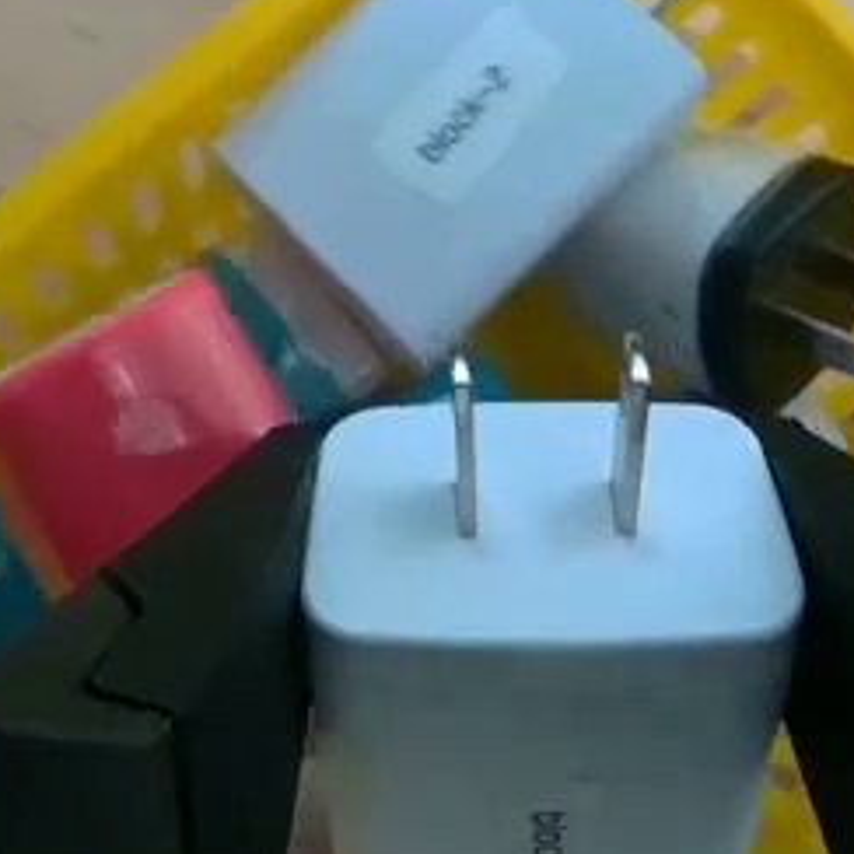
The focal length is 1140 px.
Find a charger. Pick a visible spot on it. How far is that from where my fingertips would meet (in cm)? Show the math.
Where the fingertips would meet: at (558, 484), depth ≈ 10.9 cm
Charger: at (551, 593), depth ≈ 8.2 cm
Ahead = object depth - fingertip depth = 8.2 - 10.9 = -2.7 cm
Right of the fingertips ≈ -0.3 cm
Down from the fingertips ≈ 0.3 cm
Total distance = √(ahead² + right² + down²) = √((-2.7)² + (-0.3)² + 0.3²) = 2.7 cm
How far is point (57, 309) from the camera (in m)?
0.121
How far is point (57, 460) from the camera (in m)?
0.108
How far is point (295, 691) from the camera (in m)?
0.088
